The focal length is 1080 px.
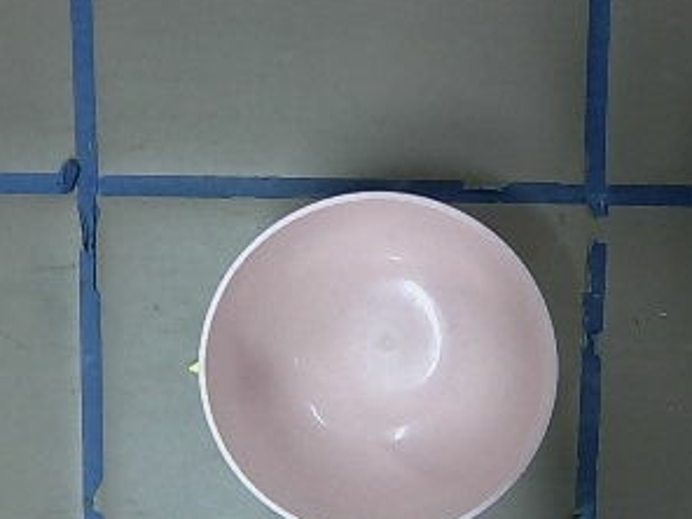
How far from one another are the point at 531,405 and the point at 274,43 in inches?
8.02

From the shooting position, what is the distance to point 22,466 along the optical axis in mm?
539

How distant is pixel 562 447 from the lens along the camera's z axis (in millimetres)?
516

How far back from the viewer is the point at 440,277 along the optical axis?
49.4 cm

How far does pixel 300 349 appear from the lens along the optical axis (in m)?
0.509

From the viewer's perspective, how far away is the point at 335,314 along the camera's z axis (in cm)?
50.9

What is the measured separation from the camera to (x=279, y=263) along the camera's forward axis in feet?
1.563

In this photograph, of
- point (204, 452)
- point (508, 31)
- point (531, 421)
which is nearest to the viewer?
point (531, 421)

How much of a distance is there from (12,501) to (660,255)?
1.096 feet

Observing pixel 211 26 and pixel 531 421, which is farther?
pixel 211 26

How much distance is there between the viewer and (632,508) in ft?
1.694

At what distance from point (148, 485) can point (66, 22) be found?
0.727 feet

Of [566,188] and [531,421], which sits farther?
[566,188]

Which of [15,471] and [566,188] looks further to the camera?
[15,471]

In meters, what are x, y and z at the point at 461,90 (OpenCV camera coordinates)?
(0.054, -0.079, 0.503)

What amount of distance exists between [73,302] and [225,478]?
11.1 cm

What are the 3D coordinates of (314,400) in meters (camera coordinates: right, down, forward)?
(-0.015, 0.066, 0.510)

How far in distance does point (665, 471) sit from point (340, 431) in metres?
0.159

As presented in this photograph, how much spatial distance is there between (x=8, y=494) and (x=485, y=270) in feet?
0.852

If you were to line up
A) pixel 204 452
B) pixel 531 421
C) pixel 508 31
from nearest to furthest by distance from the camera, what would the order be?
pixel 531 421, pixel 508 31, pixel 204 452

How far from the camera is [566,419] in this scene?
515 millimetres

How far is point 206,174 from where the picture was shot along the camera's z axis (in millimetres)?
517

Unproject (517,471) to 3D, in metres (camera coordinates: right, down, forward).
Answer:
(0.071, 0.088, 0.445)
